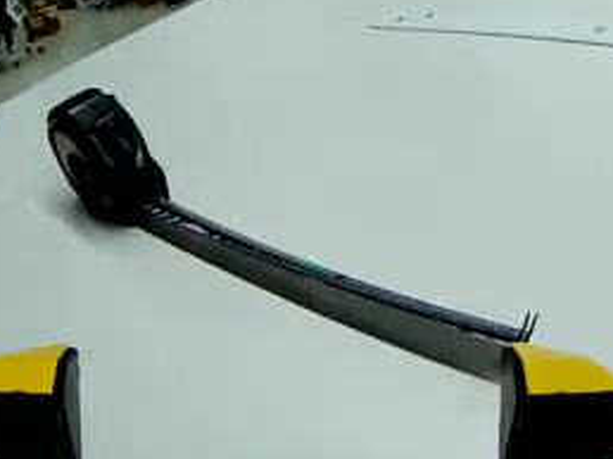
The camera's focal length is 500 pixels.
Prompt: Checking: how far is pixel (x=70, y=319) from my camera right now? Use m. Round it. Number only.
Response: 0.27

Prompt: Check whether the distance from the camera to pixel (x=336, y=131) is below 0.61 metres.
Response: yes

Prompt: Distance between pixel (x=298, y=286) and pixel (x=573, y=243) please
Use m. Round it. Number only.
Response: 0.14

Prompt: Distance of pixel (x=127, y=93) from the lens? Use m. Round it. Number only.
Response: 0.53

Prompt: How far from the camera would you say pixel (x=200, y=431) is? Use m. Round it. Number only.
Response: 0.20

